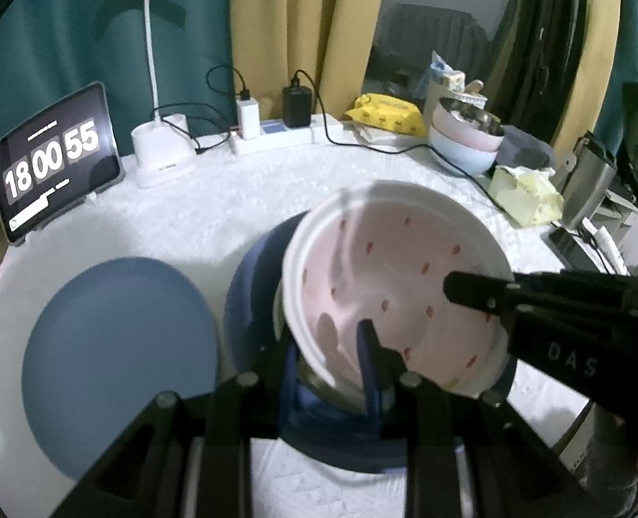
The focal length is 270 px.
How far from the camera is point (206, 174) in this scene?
353 millimetres

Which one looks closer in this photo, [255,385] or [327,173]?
[255,385]

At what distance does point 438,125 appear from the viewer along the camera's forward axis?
34.1cm

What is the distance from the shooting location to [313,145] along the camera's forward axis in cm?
42.0

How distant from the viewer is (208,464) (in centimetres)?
4.4

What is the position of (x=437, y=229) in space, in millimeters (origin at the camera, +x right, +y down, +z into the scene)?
(72, -18, 153)

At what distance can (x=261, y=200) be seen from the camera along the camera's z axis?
0.317 m

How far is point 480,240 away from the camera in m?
0.138

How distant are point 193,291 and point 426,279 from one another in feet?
0.545

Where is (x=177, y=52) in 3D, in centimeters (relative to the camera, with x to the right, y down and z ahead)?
(-23.5, -33.8, 30.5)

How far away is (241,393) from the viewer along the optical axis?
0.232 feet

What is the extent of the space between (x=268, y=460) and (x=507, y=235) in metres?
0.366

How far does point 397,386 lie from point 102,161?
45.9cm

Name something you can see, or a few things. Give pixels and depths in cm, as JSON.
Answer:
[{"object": "lighter blue plate", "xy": [116, 365], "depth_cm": 16.0}, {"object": "dark blue plate", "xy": [249, 302], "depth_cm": 13.4}]

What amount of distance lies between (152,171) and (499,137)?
0.514 meters

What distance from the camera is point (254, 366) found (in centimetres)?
9.0

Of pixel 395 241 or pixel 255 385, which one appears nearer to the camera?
pixel 255 385

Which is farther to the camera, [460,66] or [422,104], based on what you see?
[460,66]
